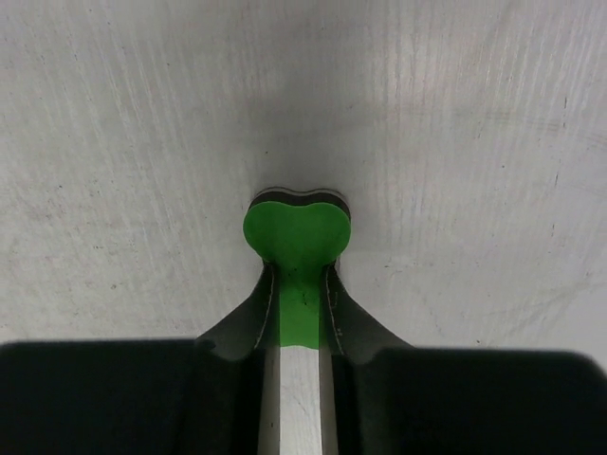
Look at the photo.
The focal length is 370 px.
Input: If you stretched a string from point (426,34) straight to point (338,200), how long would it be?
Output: 64 millimetres
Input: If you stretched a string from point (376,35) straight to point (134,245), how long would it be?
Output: 132 millimetres
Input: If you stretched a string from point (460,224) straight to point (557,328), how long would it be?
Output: 80 millimetres
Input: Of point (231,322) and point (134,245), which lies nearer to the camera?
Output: point (231,322)
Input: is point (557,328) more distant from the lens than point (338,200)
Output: yes
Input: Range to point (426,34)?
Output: 121 millimetres
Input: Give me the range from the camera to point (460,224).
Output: 153 millimetres
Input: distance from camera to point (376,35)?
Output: 123 millimetres
